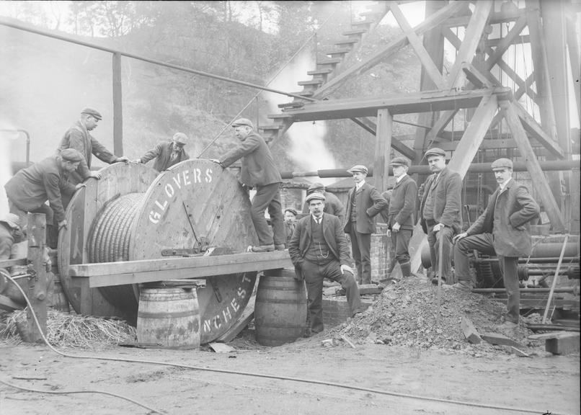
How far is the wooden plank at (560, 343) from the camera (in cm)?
669.1
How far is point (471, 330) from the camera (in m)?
7.494
